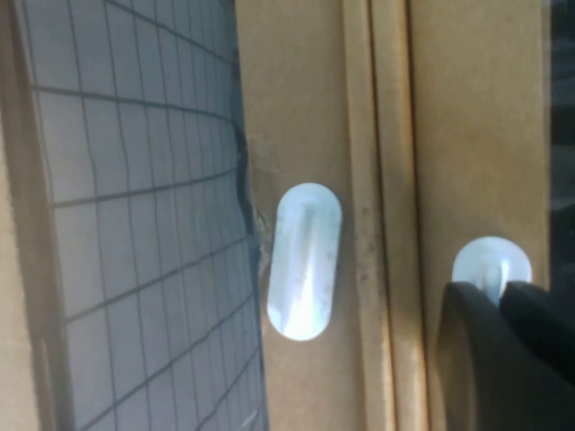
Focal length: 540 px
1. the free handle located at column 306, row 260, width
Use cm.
It's about 1.6 centimeters across.
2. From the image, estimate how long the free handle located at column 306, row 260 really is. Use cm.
4.0 centimeters, roughly.
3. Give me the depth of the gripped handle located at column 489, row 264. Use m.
0.122 meters from the camera.
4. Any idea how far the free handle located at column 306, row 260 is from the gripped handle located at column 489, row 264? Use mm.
Looks like 41 millimeters.
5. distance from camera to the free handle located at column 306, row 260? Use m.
Depth: 0.132 meters.
